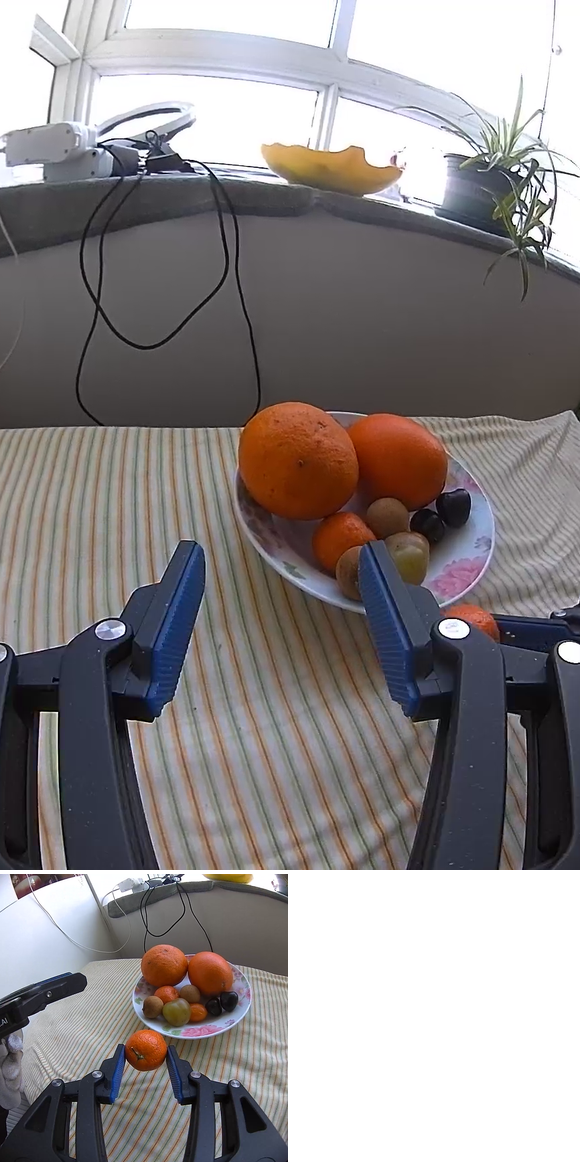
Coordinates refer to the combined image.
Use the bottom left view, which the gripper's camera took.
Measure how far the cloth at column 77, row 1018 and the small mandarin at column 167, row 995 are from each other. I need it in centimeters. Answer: 20.4 cm
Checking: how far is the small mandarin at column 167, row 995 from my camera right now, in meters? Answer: 0.175 m
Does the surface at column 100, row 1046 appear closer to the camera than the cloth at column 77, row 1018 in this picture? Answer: yep
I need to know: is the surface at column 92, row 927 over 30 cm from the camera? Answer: yep
